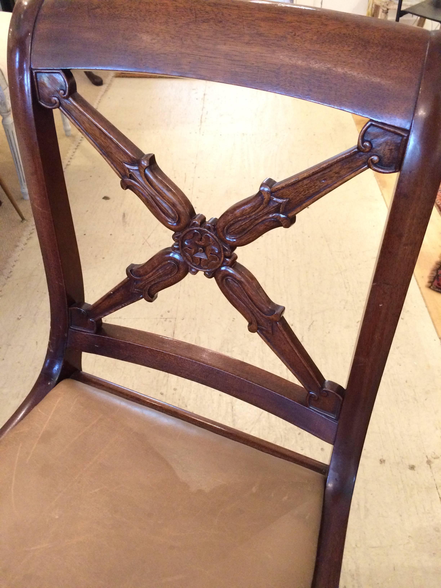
Query: So how long's the horizontal chair rail located at 206,373?
Result: Approx. 0.357 m.
Query: How wide does the central carved rosette measure?
Result: Approx. 0.059 m.
Query: Ignore everything else; how wide is the carved x-shaped splat?
Result: Approx. 0.389 m.
Query: What distance separates the horizontal chair rail located at 206,373 from the camera?
Result: Approx. 1.069 m.
